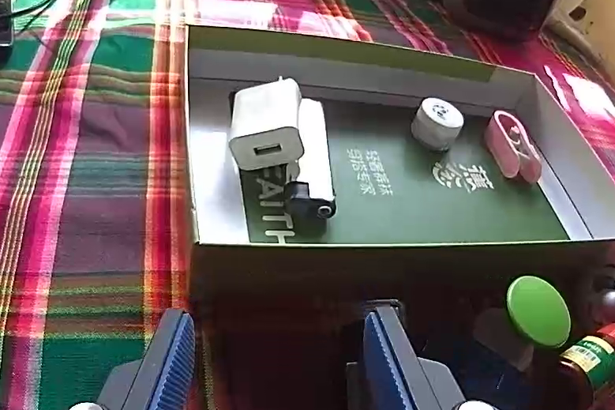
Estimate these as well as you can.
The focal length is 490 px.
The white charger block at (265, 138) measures three centimetres across.
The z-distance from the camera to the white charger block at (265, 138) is twenty-one centimetres.
